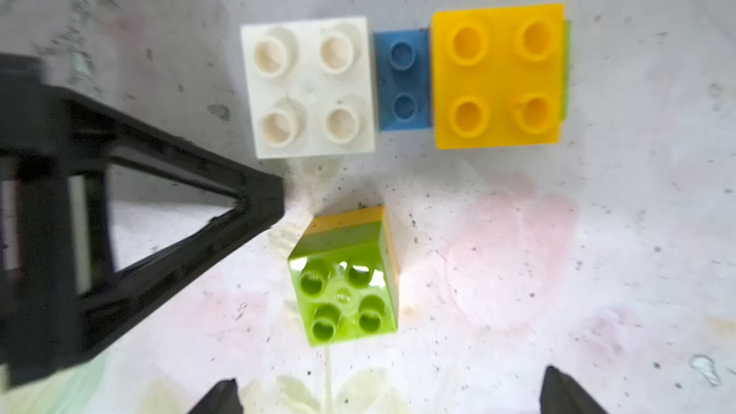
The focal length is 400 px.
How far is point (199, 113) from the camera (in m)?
0.163
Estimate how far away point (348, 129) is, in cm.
10.2
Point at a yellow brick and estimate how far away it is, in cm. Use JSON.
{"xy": [495, 49], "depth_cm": 9.5}
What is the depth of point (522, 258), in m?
0.170
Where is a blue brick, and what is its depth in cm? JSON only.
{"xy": [408, 81], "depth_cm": 11.5}
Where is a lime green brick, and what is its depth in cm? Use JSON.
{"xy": [342, 261], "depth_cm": 13.1}
